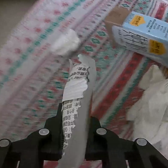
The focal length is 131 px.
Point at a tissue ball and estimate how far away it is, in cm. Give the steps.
Location: (66, 43)
Edges: (55, 54), (77, 34)
Apparent size = √((77 - 55)² + (54 - 34)²) = 30 px
Physical size ≈ 4.2 cm
Distance = focal length × physical size / apparent size = 131 × 4.2 / 30 = 18.3 cm
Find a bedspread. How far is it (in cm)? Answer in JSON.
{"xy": [33, 30], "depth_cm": 24.8}
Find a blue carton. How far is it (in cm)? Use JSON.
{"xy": [156, 38], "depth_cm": 11.0}
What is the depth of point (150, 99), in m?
0.108
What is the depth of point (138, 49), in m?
0.149
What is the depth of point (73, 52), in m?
0.198
